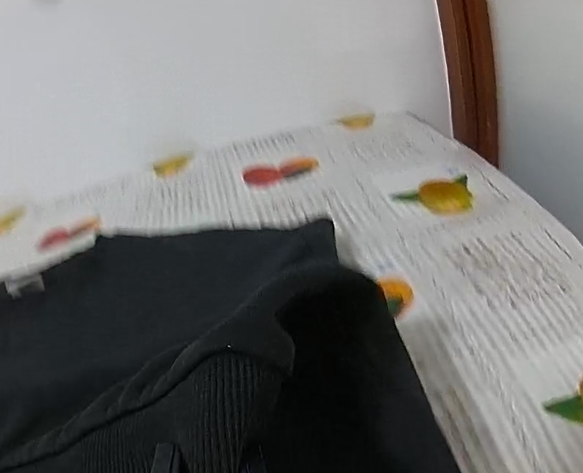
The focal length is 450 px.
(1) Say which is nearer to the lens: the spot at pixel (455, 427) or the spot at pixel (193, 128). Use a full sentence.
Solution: The nearer to the camera, of the spot at pixel (455, 427) and the spot at pixel (193, 128), is the spot at pixel (455, 427).
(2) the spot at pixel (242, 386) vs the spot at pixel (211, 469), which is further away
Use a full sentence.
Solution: Measured from the camera, the farther of the spot at pixel (242, 386) and the spot at pixel (211, 469) is the spot at pixel (242, 386).
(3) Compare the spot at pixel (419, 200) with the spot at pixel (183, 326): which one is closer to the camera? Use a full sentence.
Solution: Of the spot at pixel (419, 200) and the spot at pixel (183, 326), the lower depth value goes to the spot at pixel (183, 326).
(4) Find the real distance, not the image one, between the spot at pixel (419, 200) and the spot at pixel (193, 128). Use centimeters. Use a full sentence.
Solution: Taking depth into account, the spot at pixel (419, 200) and the spot at pixel (193, 128) are 31.4cm apart.
